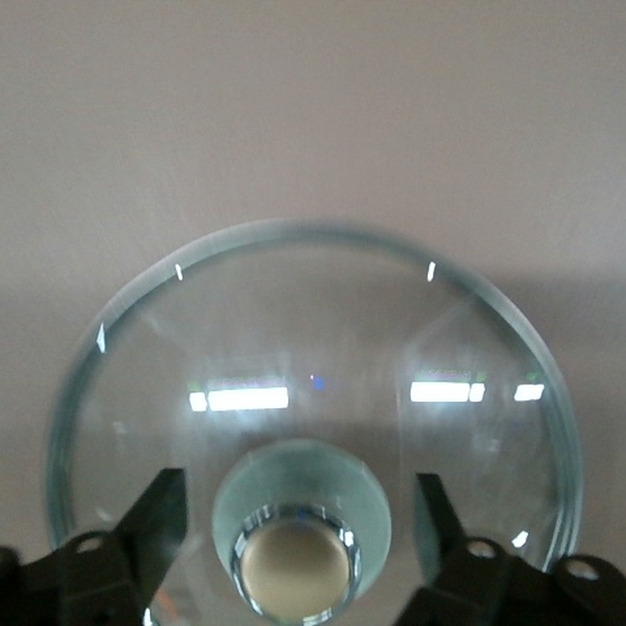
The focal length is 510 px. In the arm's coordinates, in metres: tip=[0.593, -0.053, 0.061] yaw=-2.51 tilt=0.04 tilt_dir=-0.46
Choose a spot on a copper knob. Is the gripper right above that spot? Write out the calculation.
Copper knob: pixel (298, 561)
Where the gripper would land: (299, 509)
Error right in the image ≈ 0.000 m
Error up in the image ≈ -0.012 m
Image right, in the arm's axes = (cos(yaw), sin(yaw)) = (cos(-2.51), sin(-2.51)) = (-0.807, -0.590)
Image up, in the arm's axes = (-sin(yaw), cos(yaw)) = (0.590, -0.807)
Move = error right * image right + error up * image up = 0.000 * (-0.807, -0.590) + (-0.012) * (0.590, -0.807) = (-0.007, 0.010) m
Goal = tip + move = (0.593, -0.053) + (-0.007, 0.010) = (0.586, -0.043) m
Distance to move = sqrt((-0.007)^2 + 0.010^2) = 0.012 m
Lined up (within 0.02 m)? 0.012 < 0.02, so yes
